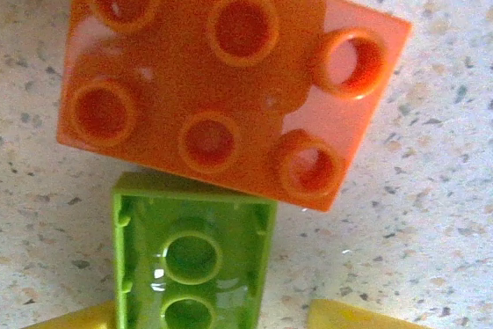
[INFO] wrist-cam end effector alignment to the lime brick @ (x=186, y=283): 0.7 centimeters to the left / 2.3 centimeters up
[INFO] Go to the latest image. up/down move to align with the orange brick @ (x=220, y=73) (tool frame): 6.5 centimeters up
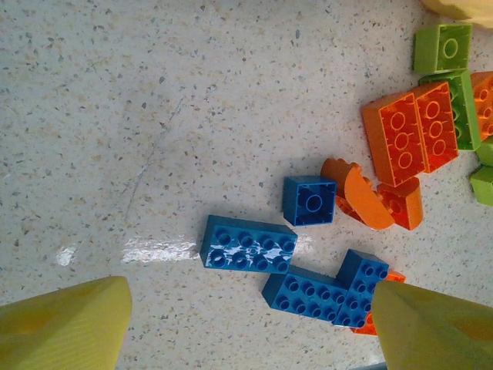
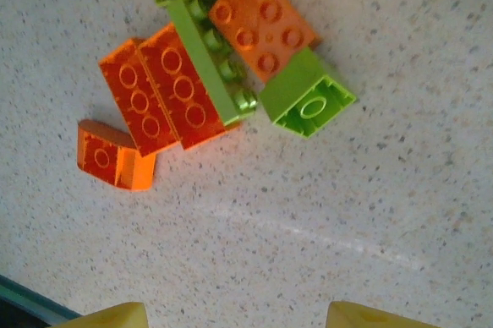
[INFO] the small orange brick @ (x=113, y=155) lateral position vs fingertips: 8.0 centimeters to the left
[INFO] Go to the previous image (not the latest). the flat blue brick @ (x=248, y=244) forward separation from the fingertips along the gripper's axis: 9.7 centimeters
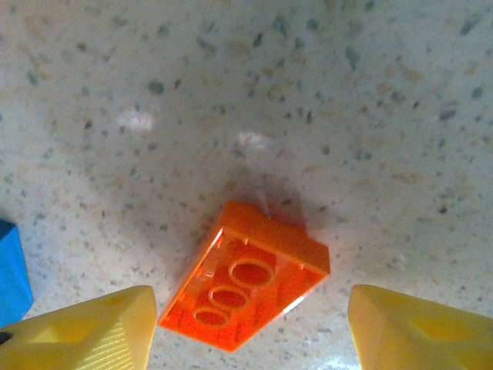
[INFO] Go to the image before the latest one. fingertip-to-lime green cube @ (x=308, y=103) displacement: 3.3 centimeters to the right / 4.3 centimeters up / 8.7 centimeters forward
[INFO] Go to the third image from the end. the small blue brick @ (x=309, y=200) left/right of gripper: Right
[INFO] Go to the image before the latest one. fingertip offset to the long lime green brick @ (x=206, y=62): 1.4 centimeters to the left / 5.9 centimeters up / 10.4 centimeters forward
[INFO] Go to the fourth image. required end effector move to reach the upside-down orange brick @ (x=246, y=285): 0.2 centimeters to the left / 1.0 centimeters up / 0.4 centimeters back
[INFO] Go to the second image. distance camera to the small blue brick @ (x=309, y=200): 22.0 centimeters
